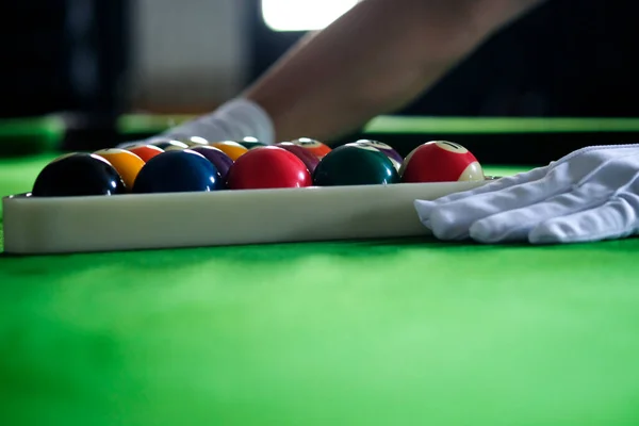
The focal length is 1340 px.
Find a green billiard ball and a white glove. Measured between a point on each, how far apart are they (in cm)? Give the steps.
Green billiard ball: pixel (355, 167), depth ≈ 92.6 cm
White glove: pixel (227, 124), depth ≈ 132.9 cm
Gap in the image plane ≈ 13.0 cm
Depth gap = 132.9 − 92.6 = 40.3 cm
Straight-line distance = √(gap in the image plane² + depth gap²) = √(13.0² + 40.3²) = 42.3 cm
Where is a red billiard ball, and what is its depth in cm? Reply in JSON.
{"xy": [268, 170], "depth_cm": 91.9}
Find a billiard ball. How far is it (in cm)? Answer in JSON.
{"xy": [78, 177], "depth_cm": 89.0}
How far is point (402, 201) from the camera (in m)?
0.89
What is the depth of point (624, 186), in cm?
86.5
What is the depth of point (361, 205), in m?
0.89
